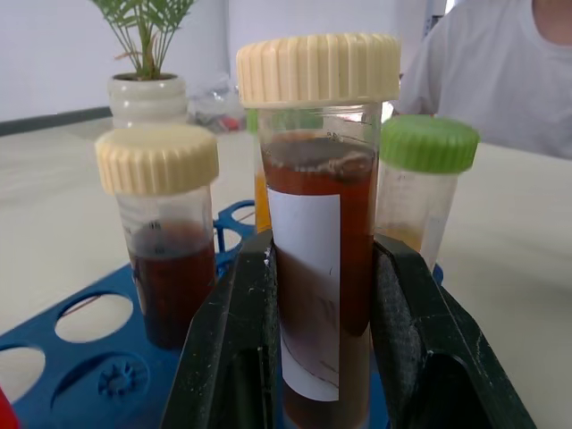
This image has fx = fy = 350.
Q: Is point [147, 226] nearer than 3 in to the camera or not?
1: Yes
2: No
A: 2
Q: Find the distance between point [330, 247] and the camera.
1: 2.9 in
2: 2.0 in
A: 1
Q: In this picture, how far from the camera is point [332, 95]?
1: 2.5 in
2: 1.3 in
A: 1
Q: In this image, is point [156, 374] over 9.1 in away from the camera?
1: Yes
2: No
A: 2
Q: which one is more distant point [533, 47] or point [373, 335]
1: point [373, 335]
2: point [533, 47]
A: 2
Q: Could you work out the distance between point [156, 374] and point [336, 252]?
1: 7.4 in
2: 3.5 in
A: 2
